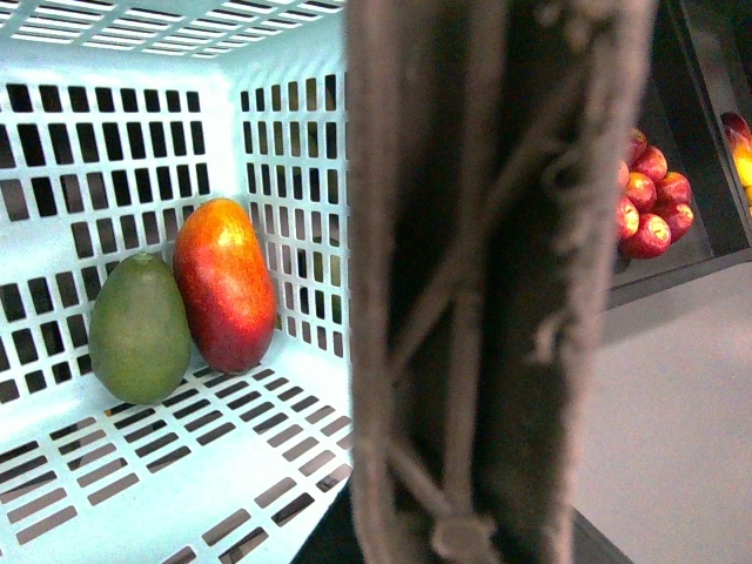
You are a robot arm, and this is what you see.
Judging from the image, the avocado is about 8.6 cm long.
The depth at the avocado is 26.3 cm.
